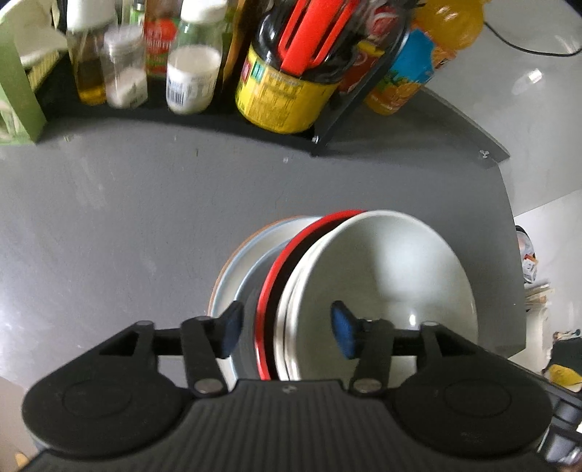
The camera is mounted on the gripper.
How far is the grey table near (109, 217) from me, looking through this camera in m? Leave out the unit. 0.218
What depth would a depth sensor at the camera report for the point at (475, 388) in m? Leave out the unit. 0.050
